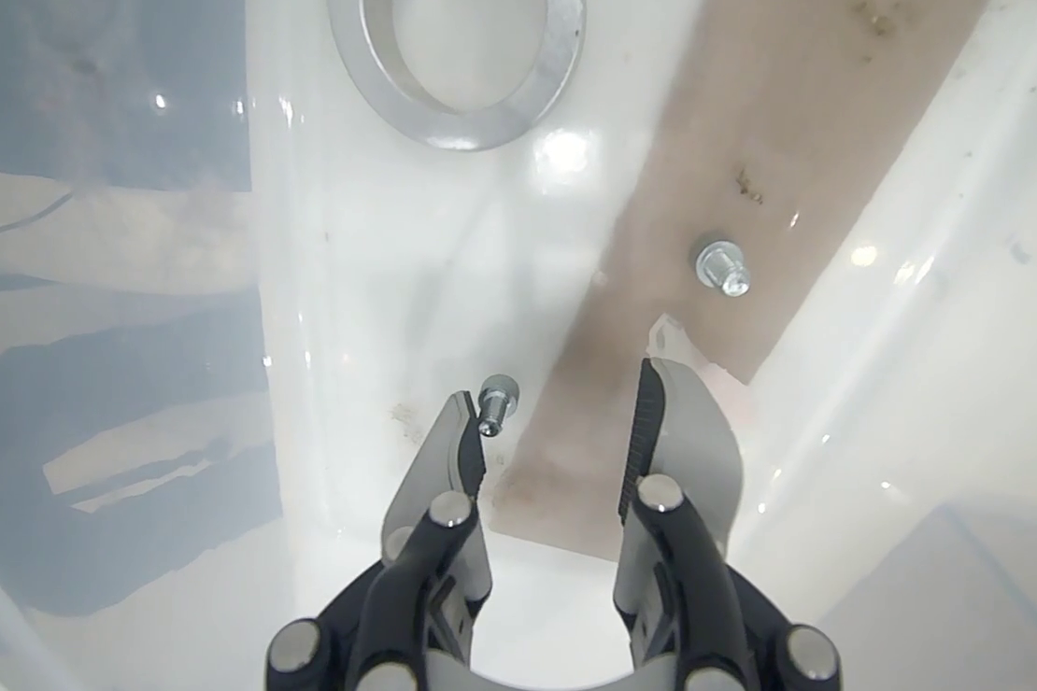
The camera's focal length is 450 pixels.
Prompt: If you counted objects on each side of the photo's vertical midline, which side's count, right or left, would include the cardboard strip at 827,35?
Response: right

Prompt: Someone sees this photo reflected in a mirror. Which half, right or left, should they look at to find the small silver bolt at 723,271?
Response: left

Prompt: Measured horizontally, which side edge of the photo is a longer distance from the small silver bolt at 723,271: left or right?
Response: left

